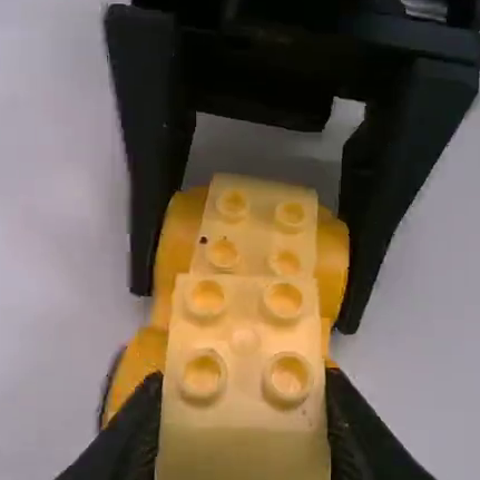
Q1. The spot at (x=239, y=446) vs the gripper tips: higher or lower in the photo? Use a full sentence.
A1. In the photo, the spot at (x=239, y=446) appears lower than the gripper tips.

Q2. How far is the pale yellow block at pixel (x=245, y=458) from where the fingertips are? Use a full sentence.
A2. The pale yellow block at pixel (x=245, y=458) sits 0.7 in from the gripper's fingertips.

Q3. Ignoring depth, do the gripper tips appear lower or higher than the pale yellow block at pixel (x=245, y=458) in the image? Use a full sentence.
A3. The gripper tips are higher in the image.

